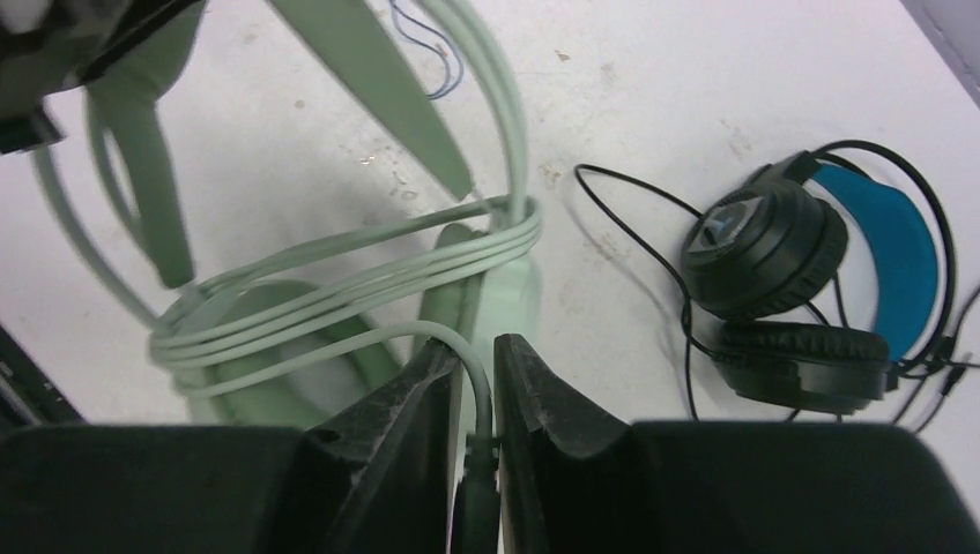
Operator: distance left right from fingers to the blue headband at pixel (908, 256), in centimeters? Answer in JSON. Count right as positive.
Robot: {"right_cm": 33.1}
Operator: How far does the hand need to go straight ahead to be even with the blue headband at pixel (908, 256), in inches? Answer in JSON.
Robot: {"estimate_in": 6.9}
